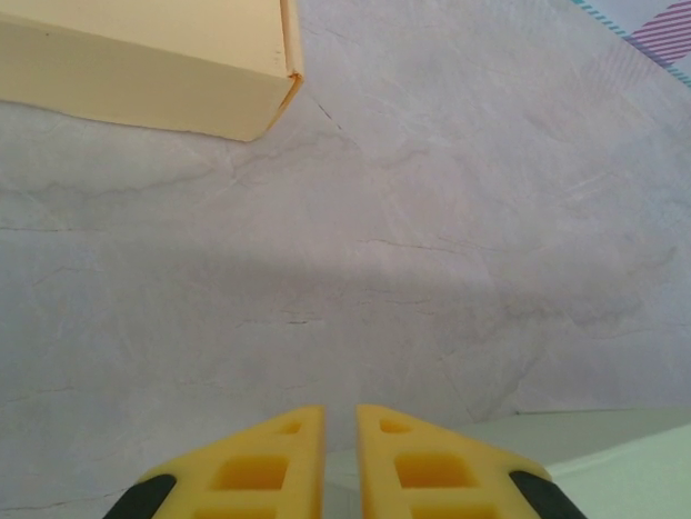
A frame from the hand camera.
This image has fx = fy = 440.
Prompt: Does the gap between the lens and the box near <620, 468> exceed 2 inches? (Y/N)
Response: Y

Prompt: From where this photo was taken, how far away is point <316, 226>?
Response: 0.210 metres

